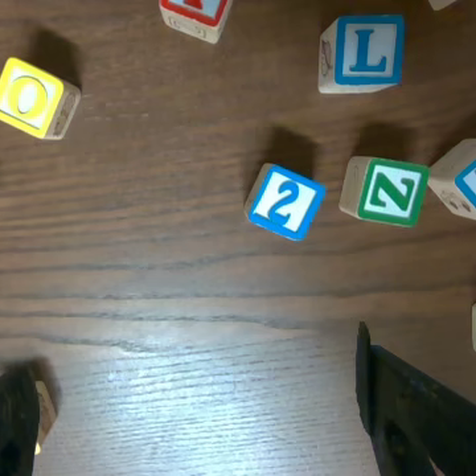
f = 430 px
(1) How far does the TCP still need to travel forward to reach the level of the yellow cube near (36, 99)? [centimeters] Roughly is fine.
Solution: It's 14 cm.
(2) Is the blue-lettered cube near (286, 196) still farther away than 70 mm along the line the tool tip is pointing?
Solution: Yes.
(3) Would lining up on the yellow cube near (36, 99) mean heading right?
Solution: No.
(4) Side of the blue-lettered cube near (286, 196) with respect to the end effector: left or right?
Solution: Right, as far as I can tell.
